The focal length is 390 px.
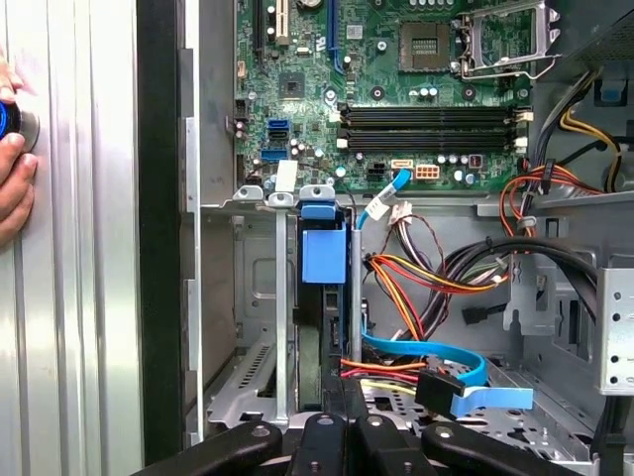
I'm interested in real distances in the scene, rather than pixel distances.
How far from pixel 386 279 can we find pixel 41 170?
0.335 m

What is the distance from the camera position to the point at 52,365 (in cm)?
37.3

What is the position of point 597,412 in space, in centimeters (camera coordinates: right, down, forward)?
(17.5, 10.5, 24.1)

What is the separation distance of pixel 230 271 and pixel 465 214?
0.689ft

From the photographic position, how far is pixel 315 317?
0.201 metres

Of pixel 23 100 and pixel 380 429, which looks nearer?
pixel 380 429

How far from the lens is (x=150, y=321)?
184 mm

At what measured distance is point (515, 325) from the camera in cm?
29.4

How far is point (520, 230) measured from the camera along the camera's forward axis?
1.031 feet

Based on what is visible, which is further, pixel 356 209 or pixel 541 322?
pixel 356 209

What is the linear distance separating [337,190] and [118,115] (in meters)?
0.215

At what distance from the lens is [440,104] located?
0.326m

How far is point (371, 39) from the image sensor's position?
1.073 feet

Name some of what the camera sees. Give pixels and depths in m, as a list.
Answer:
- disk (314, 337): 0.201 m

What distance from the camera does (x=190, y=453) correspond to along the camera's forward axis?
9.3cm

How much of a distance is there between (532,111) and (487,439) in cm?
29.0

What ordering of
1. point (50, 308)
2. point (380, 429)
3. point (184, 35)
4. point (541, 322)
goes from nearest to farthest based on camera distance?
point (380, 429), point (184, 35), point (541, 322), point (50, 308)

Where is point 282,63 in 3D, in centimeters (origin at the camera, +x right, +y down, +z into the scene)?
(-2.9, -15.2, 33.2)
